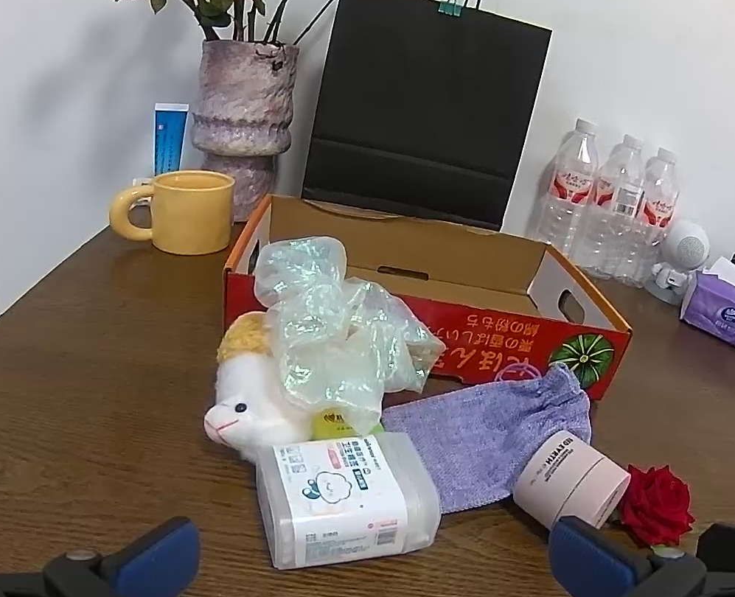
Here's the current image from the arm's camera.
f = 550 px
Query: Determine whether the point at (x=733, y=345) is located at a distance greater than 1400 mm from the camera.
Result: no
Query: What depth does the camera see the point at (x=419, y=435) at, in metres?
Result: 0.356 m, roughly.
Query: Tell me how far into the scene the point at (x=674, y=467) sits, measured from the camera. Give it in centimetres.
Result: 38.3 cm, roughly.
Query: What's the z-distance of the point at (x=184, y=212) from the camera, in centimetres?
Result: 56.3 cm from the camera.
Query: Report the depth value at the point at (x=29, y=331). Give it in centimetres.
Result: Roughly 40.2 cm.
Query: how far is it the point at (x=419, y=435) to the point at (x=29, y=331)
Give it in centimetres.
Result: They're about 33.0 cm apart.
